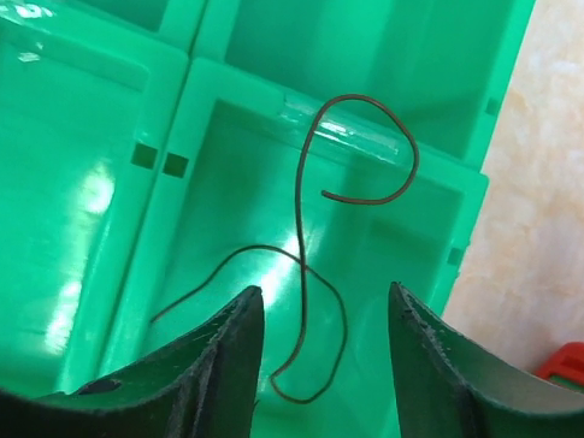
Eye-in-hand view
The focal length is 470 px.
Would the gripper still be short of the green tray at (66, 96) after advancing 20 centimeters in the direction it points? -> no
From the jaws, how far left or right is the green tray at (66, 96) (cm)? -> 11.4 centimeters to the left
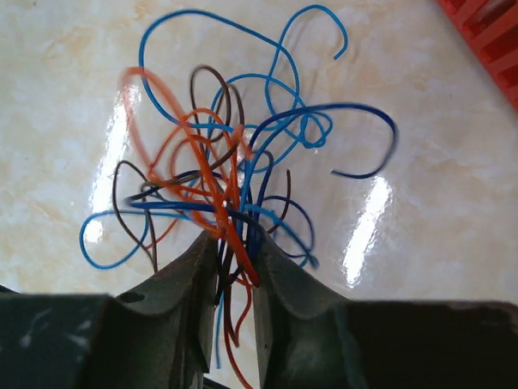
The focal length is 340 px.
Would the gripper still be short of the red basket at (480, 6) after advancing 9 centimeters in the direction it points? -> no
From the jaws, how far left or right is the red basket at (480, 6) (cm)? -> 10.2 centimeters to the right
